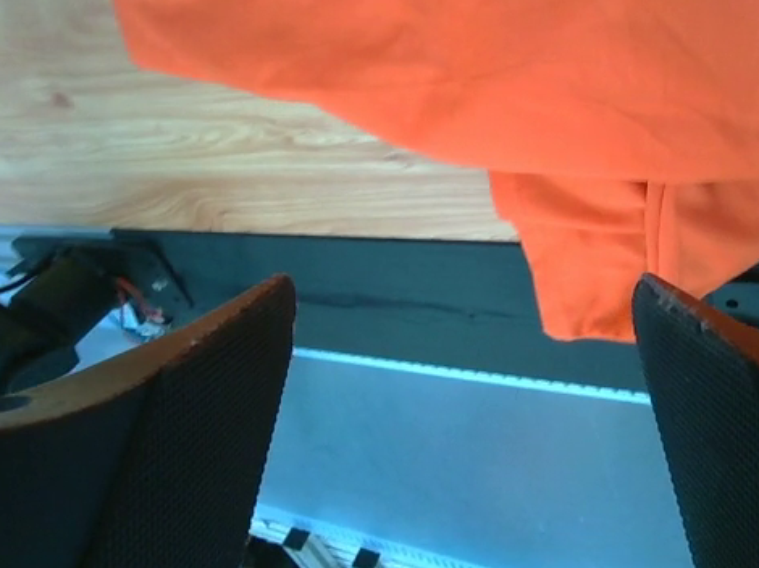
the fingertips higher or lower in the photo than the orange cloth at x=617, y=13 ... Lower
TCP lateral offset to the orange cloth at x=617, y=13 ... Right 57 mm
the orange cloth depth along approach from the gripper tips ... 125 mm
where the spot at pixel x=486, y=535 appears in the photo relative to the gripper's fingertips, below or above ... Below
